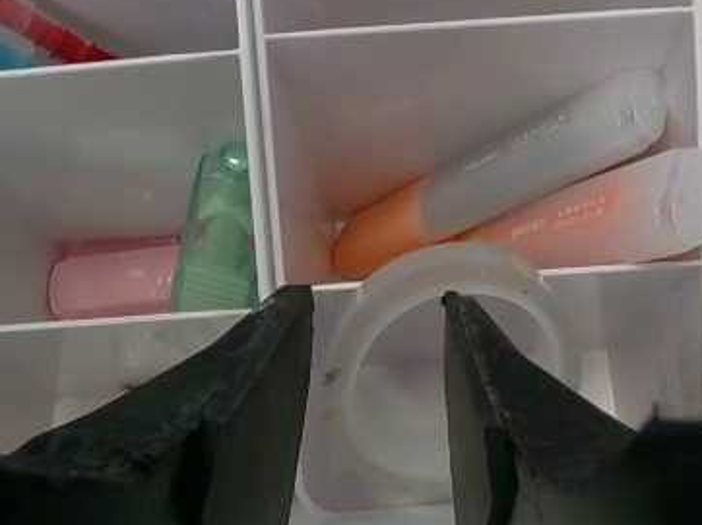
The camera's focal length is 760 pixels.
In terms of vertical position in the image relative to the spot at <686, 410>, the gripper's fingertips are further up.
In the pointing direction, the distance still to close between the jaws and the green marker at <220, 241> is 43 mm.
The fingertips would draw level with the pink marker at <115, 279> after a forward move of 61 mm.
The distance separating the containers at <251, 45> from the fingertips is 60 mm.
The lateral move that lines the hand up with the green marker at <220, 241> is 43 mm left.
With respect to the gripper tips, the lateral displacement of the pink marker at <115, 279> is 88 mm left.
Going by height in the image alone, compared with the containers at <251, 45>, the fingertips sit lower.
